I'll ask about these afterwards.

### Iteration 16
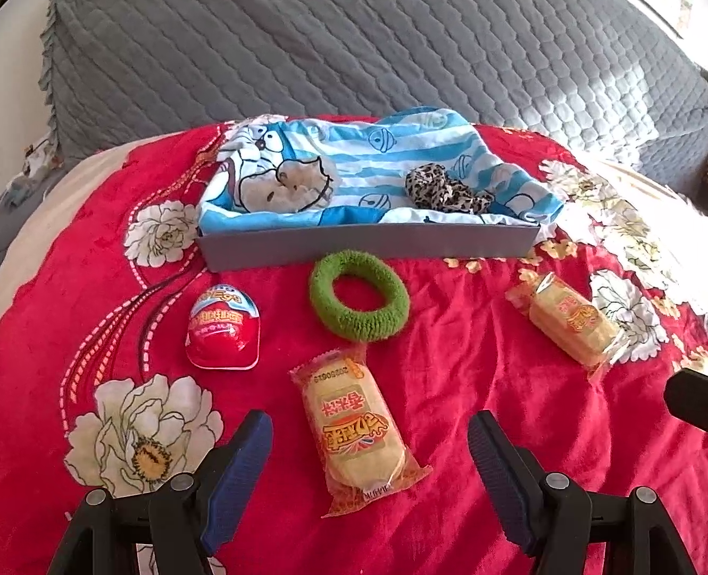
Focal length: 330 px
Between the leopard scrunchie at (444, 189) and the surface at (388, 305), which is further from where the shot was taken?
the leopard scrunchie at (444, 189)

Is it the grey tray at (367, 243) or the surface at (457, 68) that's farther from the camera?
the surface at (457, 68)

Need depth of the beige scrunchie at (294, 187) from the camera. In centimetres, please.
29.6 centimeters

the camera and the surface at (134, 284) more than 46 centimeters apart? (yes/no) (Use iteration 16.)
no


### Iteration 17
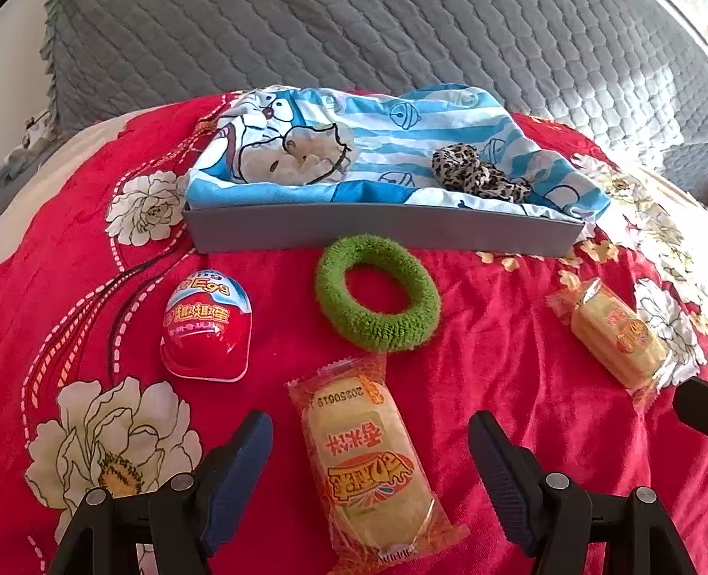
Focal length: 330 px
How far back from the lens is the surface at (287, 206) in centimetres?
19.8 centimeters

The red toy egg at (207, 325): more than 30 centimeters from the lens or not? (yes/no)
no

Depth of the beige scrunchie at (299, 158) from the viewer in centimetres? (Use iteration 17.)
23.3 centimeters


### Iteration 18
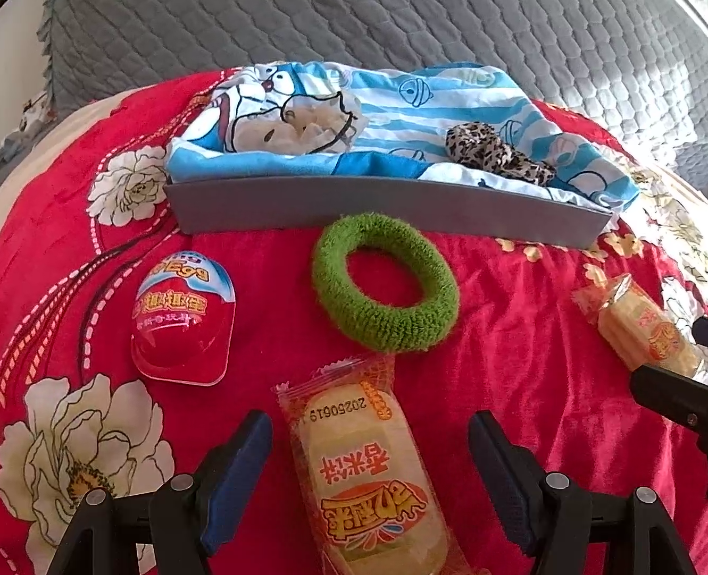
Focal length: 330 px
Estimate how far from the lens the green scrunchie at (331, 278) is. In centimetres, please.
15.0 centimeters

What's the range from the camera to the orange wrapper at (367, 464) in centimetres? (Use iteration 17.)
11.3 centimeters

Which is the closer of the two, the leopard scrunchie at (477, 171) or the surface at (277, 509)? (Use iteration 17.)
the surface at (277, 509)

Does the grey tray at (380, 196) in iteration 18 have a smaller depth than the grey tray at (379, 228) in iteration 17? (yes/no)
yes

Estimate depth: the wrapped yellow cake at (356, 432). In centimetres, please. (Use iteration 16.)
15.3 centimeters

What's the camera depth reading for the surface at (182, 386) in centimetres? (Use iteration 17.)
15.7 centimeters

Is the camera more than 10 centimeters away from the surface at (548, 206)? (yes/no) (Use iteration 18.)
yes

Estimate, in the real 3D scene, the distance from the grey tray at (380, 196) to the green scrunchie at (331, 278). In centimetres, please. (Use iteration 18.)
6.1 centimeters

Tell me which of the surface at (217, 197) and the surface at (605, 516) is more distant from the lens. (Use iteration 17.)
the surface at (217, 197)

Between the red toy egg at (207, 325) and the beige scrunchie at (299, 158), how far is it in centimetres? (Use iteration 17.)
14.7 centimeters

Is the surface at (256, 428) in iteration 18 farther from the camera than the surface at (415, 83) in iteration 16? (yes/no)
no

